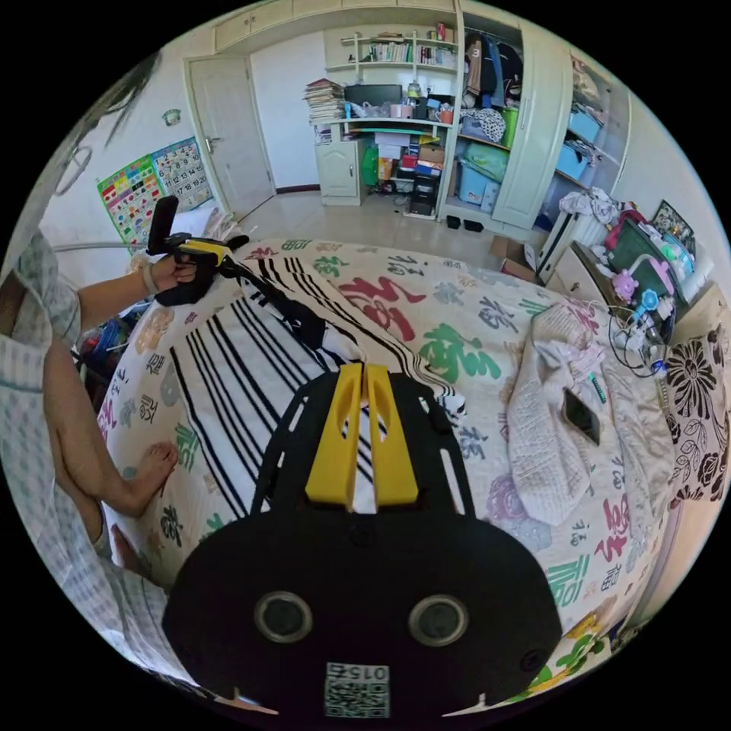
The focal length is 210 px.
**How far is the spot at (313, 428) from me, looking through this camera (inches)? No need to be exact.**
Roughly 3 in from the viewpoint.

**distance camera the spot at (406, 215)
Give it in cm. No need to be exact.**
154 cm from the camera.

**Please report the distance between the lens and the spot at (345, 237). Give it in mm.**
About 1371 mm.

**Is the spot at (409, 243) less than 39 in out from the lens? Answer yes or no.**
no

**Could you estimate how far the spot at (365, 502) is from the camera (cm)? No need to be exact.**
Roughly 27 cm from the viewpoint.

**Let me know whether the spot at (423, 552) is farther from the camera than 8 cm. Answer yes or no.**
no

